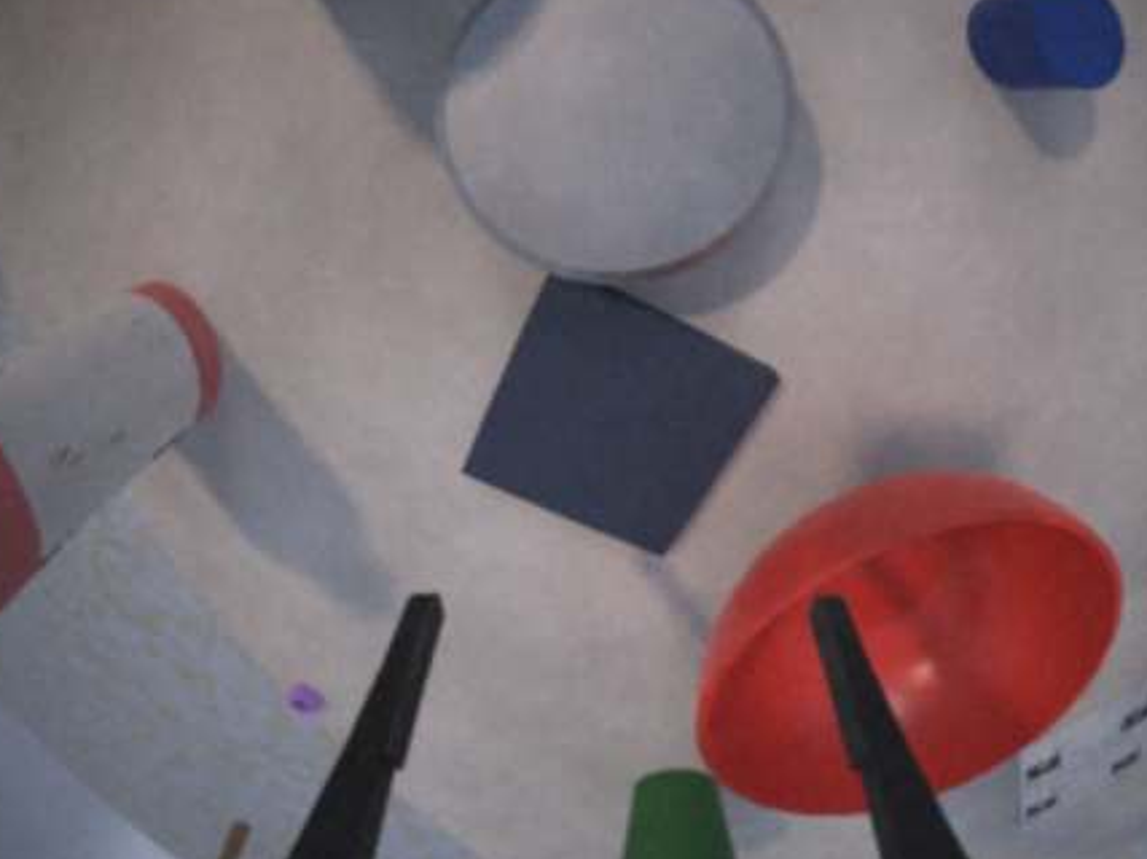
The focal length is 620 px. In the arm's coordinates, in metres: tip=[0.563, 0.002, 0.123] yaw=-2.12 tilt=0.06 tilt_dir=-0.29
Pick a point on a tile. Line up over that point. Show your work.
Tile: at (616, 414)
Going straight down, the gripper lands at: (631, 425)
Error right in the picture ~ -0.004 m
Error up in the picture ~ 0.003 m
Picture right, in the arm's axes = (cos(yaw), sin(yaw)) = (cos(-2.12), sin(-2.12)) = (-0.522, -0.853)
Picture up, in the arm's axes = (-sin(yaw), cos(yaw)) = (0.853, -0.522)
Move = error right * picture right + error up * picture up = -0.004 * (-0.522, -0.853) + 0.003 * (0.853, -0.522) = (0.005, 0.002) m
Goal = tip + move = (0.563, 0.002) + (0.005, 0.002) = (0.568, 0.004) m
Length of the move = sqrt(0.005**2 + 0.002**2) = 0.005 m
Lined up before moving (within 0.02 m)? 0.005 < 0.02, so yes
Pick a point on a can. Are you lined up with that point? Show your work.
Can: at (616, 111)
Going straight down, the gripper lands at: (631, 425)
Error right in the picture ~ -0.004 m
Error up in the picture ~ 0.090 m
Picture right, in the arm's axes = (cos(yaw), sin(yaw)) = (cos(-2.12), sin(-2.12)) = (-0.522, -0.853)
Picture up, in the arm's axes = (-sin(yaw), cos(yaw)) = (0.853, -0.522)
Move = error right * picture right + error up * picture up = -0.004 * (-0.522, -0.853) + 0.090 * (0.853, -0.522) = (0.079, -0.044) m
Goal = tip + move = (0.563, 0.002) + (0.079, -0.044) = (0.642, -0.042) m
Length of the move = sqrt(0.079**2 + (-0.044)**2) = 0.090 m
Lined up (within 0.02 m)? 0.090 >= 0.02, so no
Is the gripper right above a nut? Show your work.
Nut: at (304, 699)
Going straight down, the gripper lands at: (631, 425)
Error right in the picture ~ -0.162 m
Error up in the picture ~ -0.155 m
Picture right, in the arm's axes = (cos(yaw), sin(yaw)) = (cos(-2.12), sin(-2.12)) = (-0.522, -0.853)
Picture up, in the arm's axes = (-sin(yaw), cos(yaw)) = (0.853, -0.522)
Move = error right * picture right + error up * picture up = -0.162 * (-0.522, -0.853) + (-0.155) * (0.853, -0.522) = (-0.048, 0.219) m
Goal = tip + move = (0.563, 0.002) + (-0.048, 0.219) = (0.515, 0.221) m
Length of the move = sqrt((-0.048)**2 + 0.219**2) = 0.224 m
Lined up (within 0.02 m)? 0.224 >= 0.02, so no
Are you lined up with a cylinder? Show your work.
Cylinder: at (1048, 36)
Going straight down, the gripper lands at: (631, 425)
Error right in the picture ~ 0.102 m
Error up in the picture ~ 0.126 m
Picture right, in the arm's axes = (cos(yaw), sin(yaw)) = (cos(-2.12), sin(-2.12)) = (-0.522, -0.853)
Picture up, in the arm's axes = (-sin(yaw), cos(yaw)) = (0.853, -0.522)
Move = error right * picture right + error up * picture up = 0.102 * (-0.522, -0.853) + 0.126 * (0.853, -0.522) = (0.054, -0.153) m
Goal = tip + move = (0.563, 0.002) + (0.054, -0.153) = (0.617, -0.151) m
Length of the move = sqrt(0.054**2 + (-0.153)**2) = 0.162 m
Lined up (within 0.02 m)? 0.162 >= 0.02, so no
